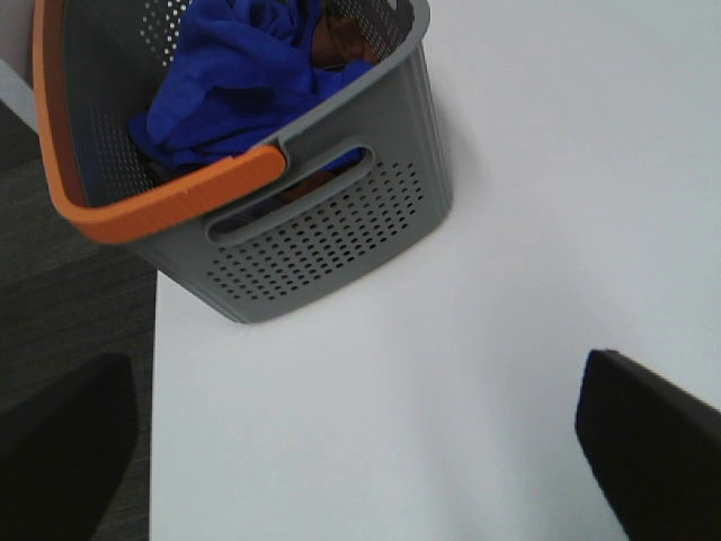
the 3d offset from hand to the towel at (238, 79) in hand frame
(A) left: 10.3 cm, down: 3.4 cm, forward: 43.1 cm (B) right: 10.3 cm, down: 3.4 cm, forward: 43.1 cm (C) left: 10.3 cm, up: 3.4 cm, forward: 43.1 cm (D) right: 10.3 cm, up: 3.4 cm, forward: 43.1 cm
C

how far from the grey perforated basket at (339, 237) are the gripper tips right now
(A) 68.2 cm (B) 102.8 cm (C) 45.3 cm (D) 30.1 cm
D

